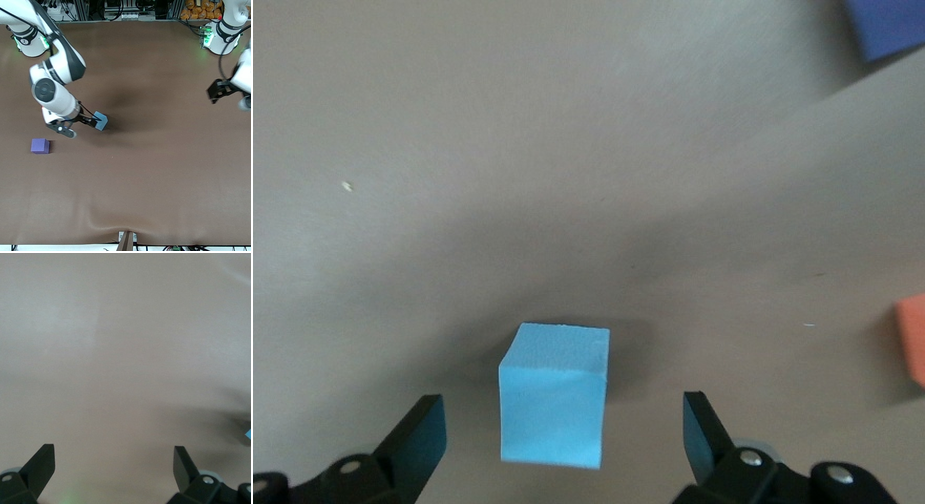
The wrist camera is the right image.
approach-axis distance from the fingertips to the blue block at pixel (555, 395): 1.5 in.
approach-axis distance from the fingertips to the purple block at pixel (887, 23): 2.0 in.
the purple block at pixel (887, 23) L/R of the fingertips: Right.
